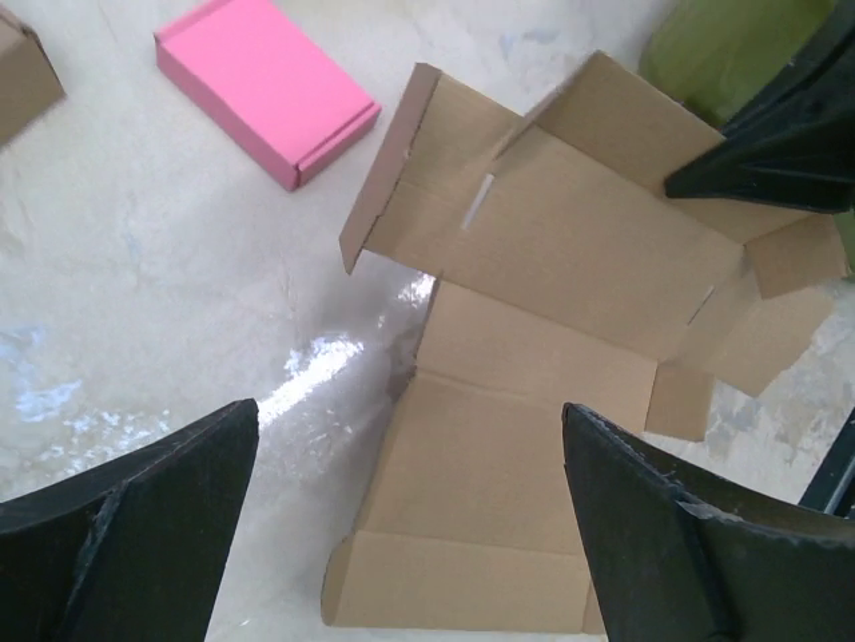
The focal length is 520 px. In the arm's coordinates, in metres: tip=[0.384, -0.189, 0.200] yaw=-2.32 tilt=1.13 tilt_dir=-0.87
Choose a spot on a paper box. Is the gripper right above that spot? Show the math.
Paper box: pixel (31, 87)
Going straight down, the gripper lands at: (337, 442)
Gap right in the picture: about -0.192 m
Gap up in the picture: about 0.197 m
Picture right, in the arm's axes = (cos(yaw), sin(yaw)) = (cos(-2.32), sin(-2.32)) = (-0.681, -0.732)
Picture up, in the arm's axes = (-sin(yaw), cos(yaw)) = (0.732, -0.681)
Move = gap right * picture right + gap up * picture up = -0.192 * (-0.681, -0.732) + 0.197 * (0.732, -0.681) = (0.275, 0.006) m
New position = tip + move = (0.384, -0.189) + (0.275, 0.006) = (0.659, -0.183) m
Length of the move = sqrt(0.275^2 + 0.006^2) = 0.275 m
Lined up (within 0.02 m)? 0.275 >= 0.02, so no
